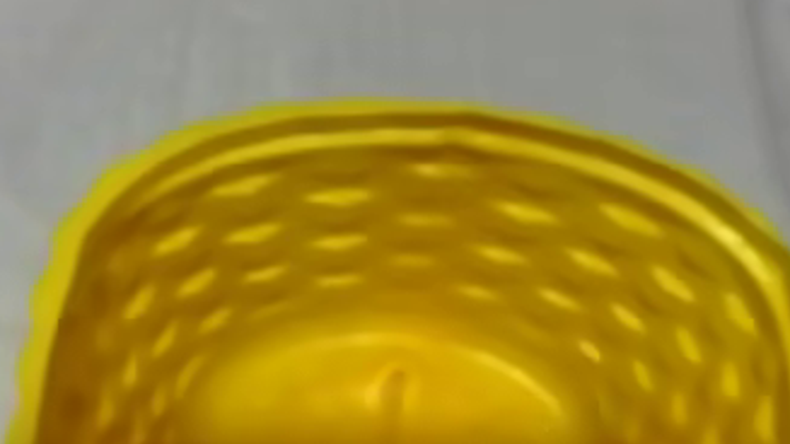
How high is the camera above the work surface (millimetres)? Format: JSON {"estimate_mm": 287}
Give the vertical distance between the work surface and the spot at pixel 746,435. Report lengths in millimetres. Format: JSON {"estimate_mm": 70}
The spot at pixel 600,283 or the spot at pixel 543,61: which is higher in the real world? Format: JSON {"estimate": "spot at pixel 600,283"}
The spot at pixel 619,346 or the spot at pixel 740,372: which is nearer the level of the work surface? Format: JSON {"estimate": "spot at pixel 619,346"}
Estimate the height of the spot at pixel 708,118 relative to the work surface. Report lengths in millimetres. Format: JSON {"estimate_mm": 0}
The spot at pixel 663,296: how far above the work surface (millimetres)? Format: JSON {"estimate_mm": 63}
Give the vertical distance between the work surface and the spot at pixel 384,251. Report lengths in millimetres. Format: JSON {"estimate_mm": 44}
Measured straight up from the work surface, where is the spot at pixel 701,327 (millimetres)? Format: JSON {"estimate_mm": 66}
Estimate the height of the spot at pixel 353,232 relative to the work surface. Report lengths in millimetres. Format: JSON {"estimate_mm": 54}
